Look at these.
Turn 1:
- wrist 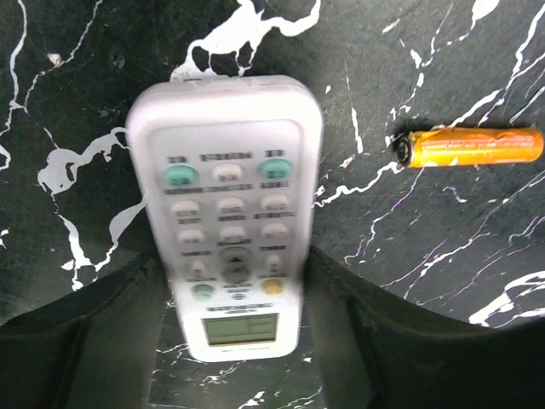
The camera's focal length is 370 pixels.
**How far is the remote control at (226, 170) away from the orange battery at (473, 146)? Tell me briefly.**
Straight line: 7.7 centimetres.

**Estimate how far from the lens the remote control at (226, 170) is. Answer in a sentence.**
It's about 9.7 centimetres away.

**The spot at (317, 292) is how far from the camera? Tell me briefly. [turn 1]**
Somewhere near 11.6 centimetres.

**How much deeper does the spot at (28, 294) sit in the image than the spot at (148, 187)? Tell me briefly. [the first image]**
5.7 centimetres.

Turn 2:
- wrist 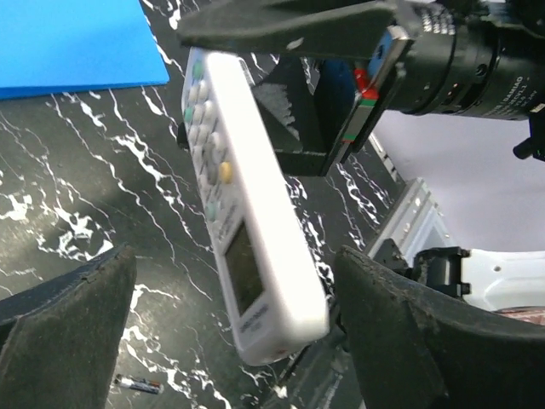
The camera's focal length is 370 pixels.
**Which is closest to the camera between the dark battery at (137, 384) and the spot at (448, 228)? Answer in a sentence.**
It's the dark battery at (137, 384).

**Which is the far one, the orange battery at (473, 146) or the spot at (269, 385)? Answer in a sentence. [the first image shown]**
It's the spot at (269, 385).

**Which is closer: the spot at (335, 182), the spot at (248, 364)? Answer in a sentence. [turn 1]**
The spot at (335, 182) sits closer.

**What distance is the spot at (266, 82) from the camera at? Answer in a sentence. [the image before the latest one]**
Its depth is about 9.0 centimetres.

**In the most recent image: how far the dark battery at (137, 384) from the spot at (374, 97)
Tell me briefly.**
Around 31.0 centimetres.

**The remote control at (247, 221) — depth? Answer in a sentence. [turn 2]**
The depth is 11.1 centimetres.

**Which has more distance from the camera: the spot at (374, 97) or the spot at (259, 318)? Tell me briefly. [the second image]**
Looks like the spot at (374, 97).

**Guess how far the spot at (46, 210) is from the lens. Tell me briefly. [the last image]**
31.0 centimetres or so.

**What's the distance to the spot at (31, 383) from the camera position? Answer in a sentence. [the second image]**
I'd say 7.1 centimetres.

